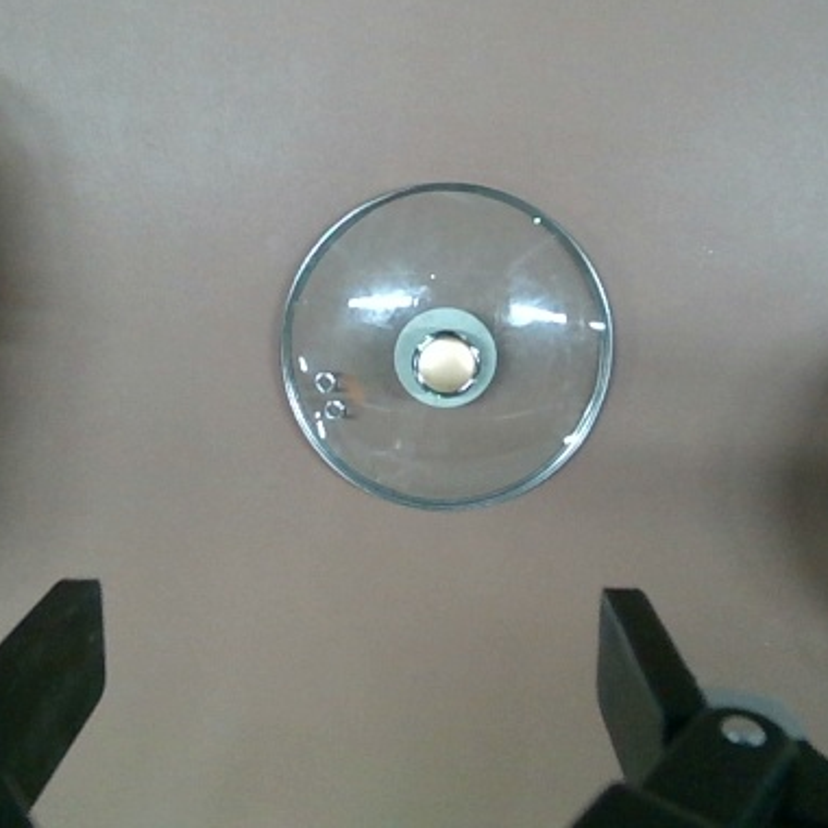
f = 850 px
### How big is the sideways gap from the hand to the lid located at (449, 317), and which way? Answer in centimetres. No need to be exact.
4 to the right

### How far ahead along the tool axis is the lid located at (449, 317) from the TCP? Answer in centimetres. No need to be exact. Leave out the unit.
42

